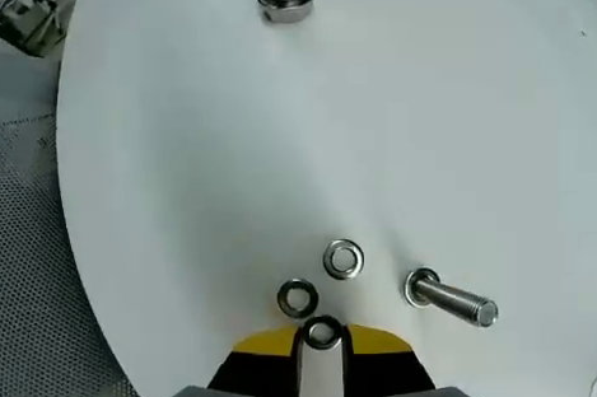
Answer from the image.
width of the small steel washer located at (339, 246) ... 1.9 cm.
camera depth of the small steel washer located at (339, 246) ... 12.7 cm.
